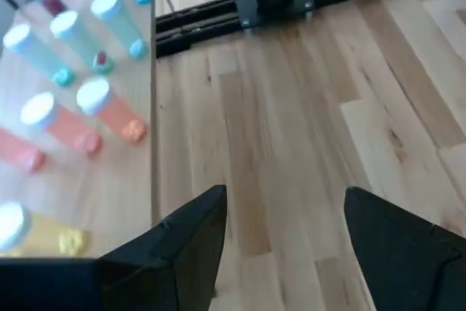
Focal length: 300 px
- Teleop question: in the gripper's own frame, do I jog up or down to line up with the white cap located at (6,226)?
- Down
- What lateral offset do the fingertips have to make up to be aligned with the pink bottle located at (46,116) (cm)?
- Left: 17.1 cm
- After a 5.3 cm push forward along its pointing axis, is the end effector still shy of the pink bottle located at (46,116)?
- Yes
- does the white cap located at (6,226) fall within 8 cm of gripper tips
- No
